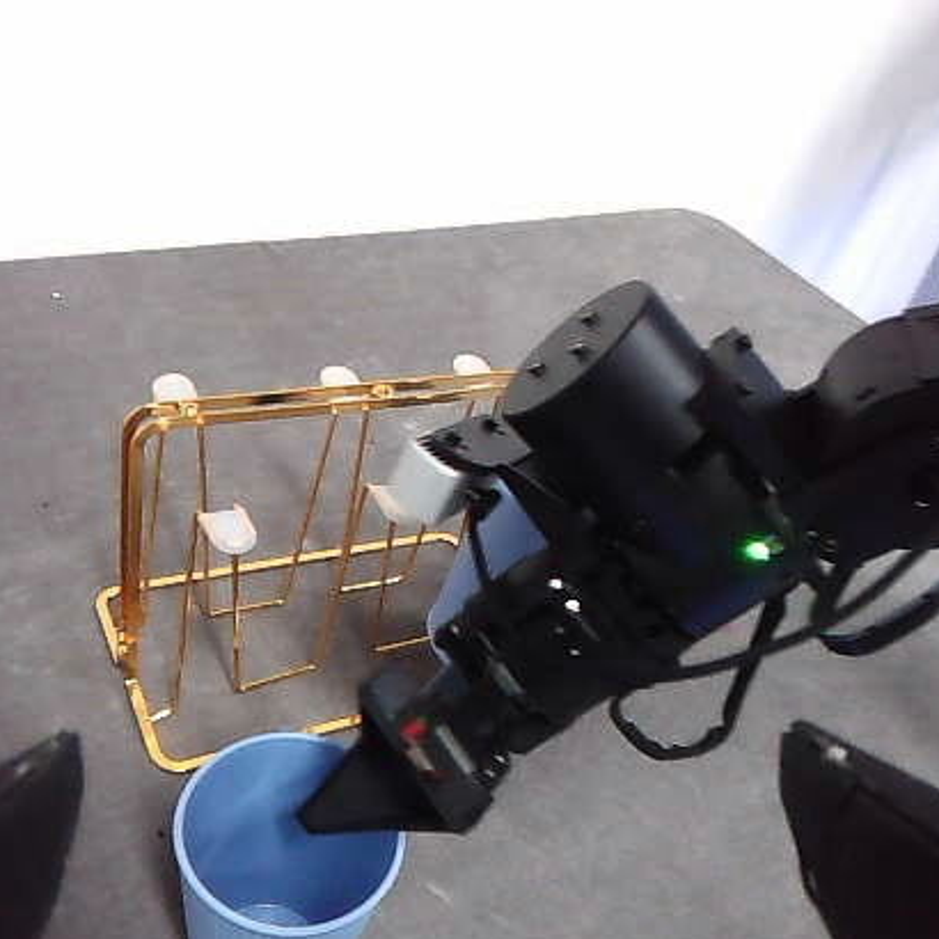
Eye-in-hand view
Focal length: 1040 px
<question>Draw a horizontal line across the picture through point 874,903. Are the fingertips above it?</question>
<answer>Yes.</answer>
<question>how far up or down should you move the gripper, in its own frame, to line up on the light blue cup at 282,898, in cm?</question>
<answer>You'd move 23 centimetres down.</answer>
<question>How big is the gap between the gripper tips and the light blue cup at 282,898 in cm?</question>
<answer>Estimated at 36 centimetres.</answer>
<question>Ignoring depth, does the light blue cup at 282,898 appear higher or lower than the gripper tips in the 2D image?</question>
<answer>The light blue cup at 282,898 is lower in the 2D image.</answer>
